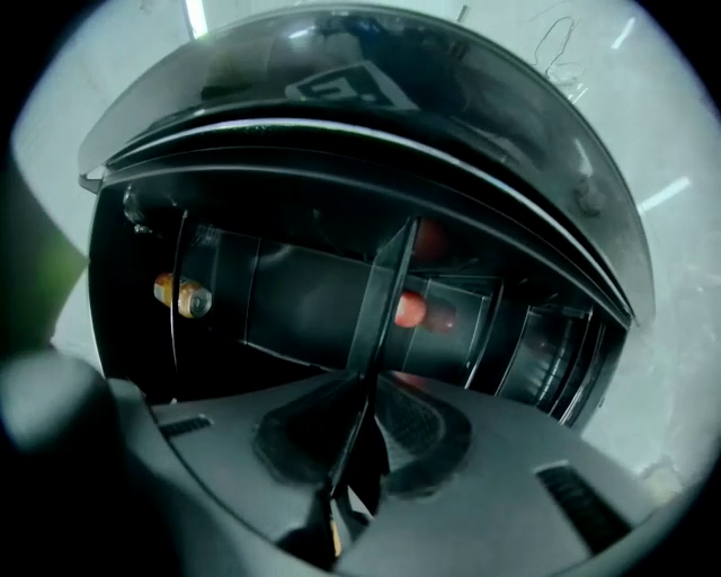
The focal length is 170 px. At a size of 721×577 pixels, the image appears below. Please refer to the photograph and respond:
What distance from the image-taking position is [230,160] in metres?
0.07

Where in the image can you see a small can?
(184,298)

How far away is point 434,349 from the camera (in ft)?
1.27

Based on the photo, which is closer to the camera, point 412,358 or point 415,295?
point 415,295

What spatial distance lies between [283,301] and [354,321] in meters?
0.17

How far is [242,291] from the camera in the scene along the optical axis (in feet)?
1.18

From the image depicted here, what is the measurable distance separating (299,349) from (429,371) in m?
0.33

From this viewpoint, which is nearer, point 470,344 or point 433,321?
point 433,321

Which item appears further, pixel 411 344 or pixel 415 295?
pixel 411 344

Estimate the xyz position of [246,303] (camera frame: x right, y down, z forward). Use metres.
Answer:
(-0.286, 0.039, 0.362)

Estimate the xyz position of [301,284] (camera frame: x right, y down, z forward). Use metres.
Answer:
(-0.142, -0.007, 0.367)

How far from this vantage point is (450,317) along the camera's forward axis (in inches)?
12.84

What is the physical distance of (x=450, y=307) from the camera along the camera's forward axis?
0.33 m

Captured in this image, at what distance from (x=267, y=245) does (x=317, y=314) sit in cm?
19.7

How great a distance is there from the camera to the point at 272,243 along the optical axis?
353mm

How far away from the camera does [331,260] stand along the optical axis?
0.37 metres

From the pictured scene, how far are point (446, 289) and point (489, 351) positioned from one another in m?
0.19

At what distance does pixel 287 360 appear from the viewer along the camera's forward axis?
14.79 inches
